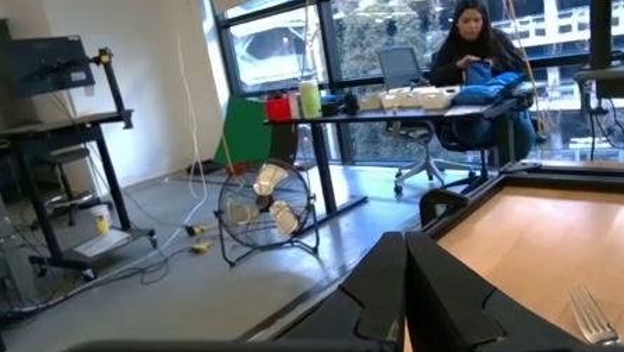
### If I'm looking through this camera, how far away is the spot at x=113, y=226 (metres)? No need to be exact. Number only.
3.5

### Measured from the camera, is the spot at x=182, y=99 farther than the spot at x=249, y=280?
yep

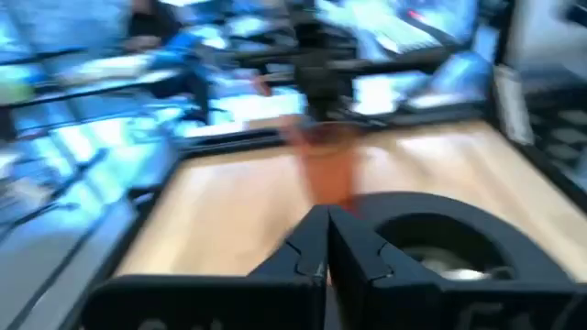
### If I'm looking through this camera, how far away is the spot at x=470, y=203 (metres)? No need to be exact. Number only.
0.5

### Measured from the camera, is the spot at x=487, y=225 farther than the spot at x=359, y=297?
yep

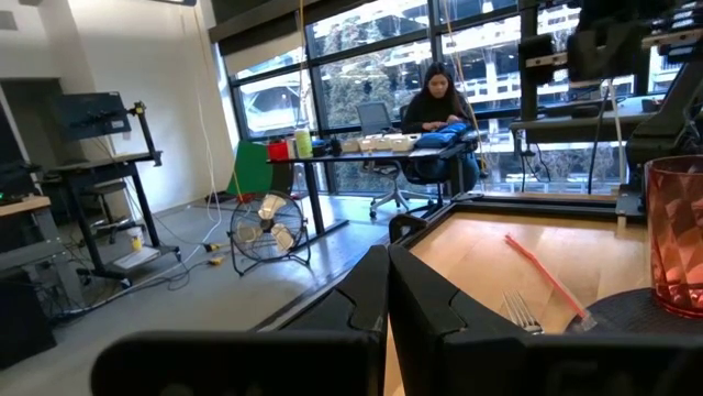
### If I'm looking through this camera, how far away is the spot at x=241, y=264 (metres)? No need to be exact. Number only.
2.8

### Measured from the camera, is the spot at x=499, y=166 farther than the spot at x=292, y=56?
nope

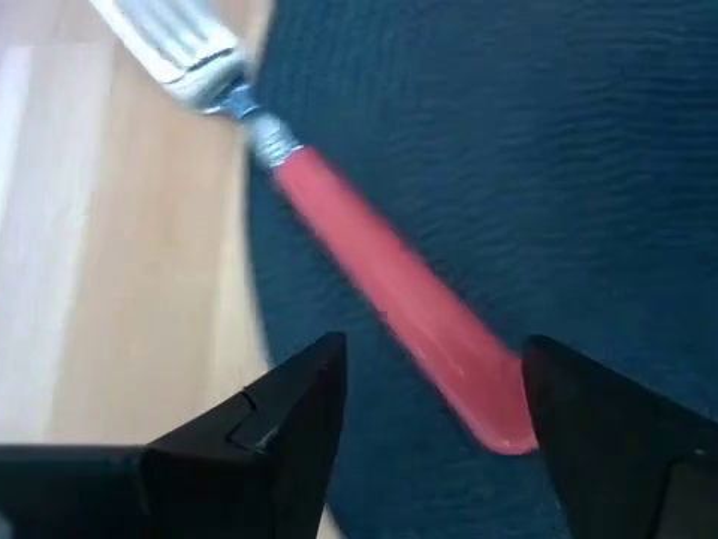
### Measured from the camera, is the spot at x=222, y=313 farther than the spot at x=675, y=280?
yep

